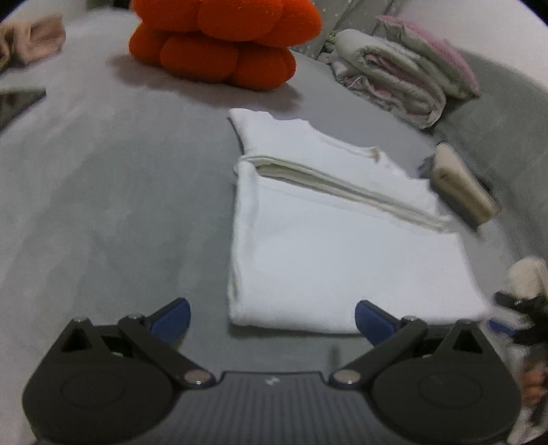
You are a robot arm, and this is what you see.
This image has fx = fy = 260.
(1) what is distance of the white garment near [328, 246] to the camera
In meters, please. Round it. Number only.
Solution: 0.23
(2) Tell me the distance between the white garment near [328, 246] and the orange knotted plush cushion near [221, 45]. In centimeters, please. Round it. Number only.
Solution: 37
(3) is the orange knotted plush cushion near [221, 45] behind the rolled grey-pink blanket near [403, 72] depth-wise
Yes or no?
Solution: No
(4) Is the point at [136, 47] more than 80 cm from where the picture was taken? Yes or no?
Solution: No
